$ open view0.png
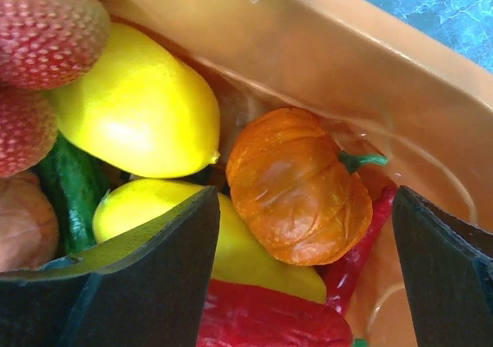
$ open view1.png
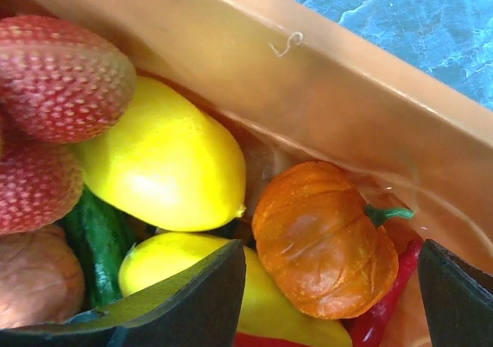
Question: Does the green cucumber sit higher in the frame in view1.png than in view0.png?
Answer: No

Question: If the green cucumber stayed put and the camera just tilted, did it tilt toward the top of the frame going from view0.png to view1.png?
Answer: Yes

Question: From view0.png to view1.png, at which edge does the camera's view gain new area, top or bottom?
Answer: Top

